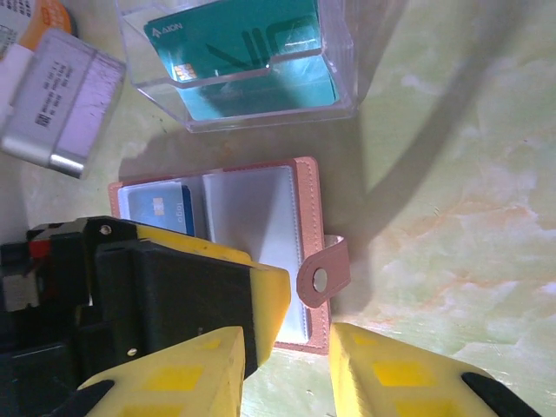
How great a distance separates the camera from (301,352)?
19.5 cm

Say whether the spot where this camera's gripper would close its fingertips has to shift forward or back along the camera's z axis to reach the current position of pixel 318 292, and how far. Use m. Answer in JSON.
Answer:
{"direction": "forward", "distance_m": 0.044}

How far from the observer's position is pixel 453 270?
157mm

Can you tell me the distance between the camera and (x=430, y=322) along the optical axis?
16.4 centimetres

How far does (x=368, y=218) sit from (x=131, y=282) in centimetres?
11.5

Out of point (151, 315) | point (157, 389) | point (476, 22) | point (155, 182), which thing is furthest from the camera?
point (155, 182)

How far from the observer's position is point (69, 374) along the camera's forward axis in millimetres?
92

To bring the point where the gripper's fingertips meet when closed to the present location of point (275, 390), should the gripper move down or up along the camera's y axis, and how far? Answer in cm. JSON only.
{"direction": "down", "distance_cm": 7.4}

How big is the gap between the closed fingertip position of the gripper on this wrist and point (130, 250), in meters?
0.05

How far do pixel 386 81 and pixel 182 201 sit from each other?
131mm

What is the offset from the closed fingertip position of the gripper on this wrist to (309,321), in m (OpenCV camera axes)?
(0.014, 0.023, 0.086)

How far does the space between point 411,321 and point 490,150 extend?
0.290ft

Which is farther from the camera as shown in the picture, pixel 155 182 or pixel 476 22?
pixel 155 182

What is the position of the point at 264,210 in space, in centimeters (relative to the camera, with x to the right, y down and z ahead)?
(-0.9, 0.1, 18.3)

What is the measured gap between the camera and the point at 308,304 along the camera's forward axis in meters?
0.13

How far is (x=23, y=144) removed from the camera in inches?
4.19

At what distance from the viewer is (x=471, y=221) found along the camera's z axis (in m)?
0.15

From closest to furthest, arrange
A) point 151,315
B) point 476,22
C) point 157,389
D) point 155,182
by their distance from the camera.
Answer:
1. point 157,389
2. point 151,315
3. point 476,22
4. point 155,182

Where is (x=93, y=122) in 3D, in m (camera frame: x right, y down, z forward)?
(-0.065, -0.030, 0.117)

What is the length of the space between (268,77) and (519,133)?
11.3 centimetres

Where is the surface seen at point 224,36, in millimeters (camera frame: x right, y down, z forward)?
(-25, -79, 153)

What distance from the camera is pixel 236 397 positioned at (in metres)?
0.08

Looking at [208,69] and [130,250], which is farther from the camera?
[208,69]

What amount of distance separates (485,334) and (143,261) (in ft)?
0.50

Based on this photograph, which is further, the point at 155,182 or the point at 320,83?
the point at 155,182

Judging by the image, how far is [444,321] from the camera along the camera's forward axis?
0.528 ft

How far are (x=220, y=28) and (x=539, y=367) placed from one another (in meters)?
0.21
